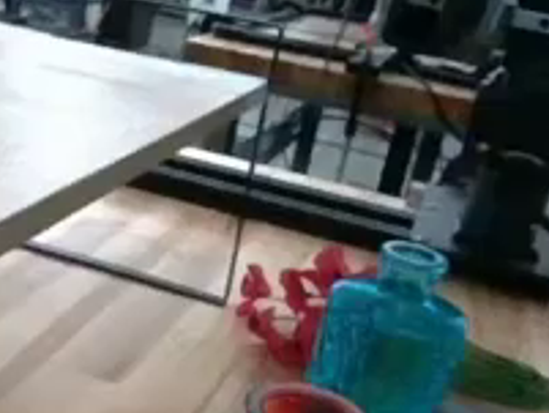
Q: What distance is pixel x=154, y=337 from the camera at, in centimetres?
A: 51.7 cm
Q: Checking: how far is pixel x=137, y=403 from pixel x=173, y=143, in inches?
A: 5.7 in
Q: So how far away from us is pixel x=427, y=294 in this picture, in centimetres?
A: 42.5 cm
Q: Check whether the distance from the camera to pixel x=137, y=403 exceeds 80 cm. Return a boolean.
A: false
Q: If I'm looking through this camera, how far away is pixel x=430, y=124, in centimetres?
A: 173.1 cm
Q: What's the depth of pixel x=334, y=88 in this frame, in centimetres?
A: 174.4 cm
